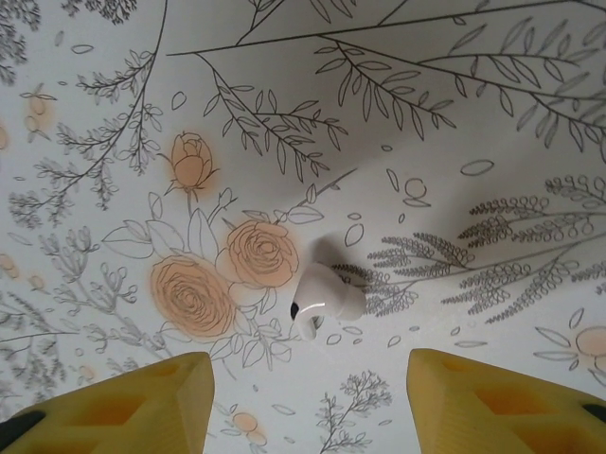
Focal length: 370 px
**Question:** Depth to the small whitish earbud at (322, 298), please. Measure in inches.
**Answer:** 4.3 inches

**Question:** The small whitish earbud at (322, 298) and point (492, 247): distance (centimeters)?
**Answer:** 5.0 centimeters

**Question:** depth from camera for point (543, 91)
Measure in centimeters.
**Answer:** 8.6 centimeters

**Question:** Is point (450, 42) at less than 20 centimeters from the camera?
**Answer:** Yes

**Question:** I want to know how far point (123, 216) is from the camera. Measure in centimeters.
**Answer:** 14.4 centimeters

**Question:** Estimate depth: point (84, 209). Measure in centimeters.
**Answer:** 14.9 centimeters

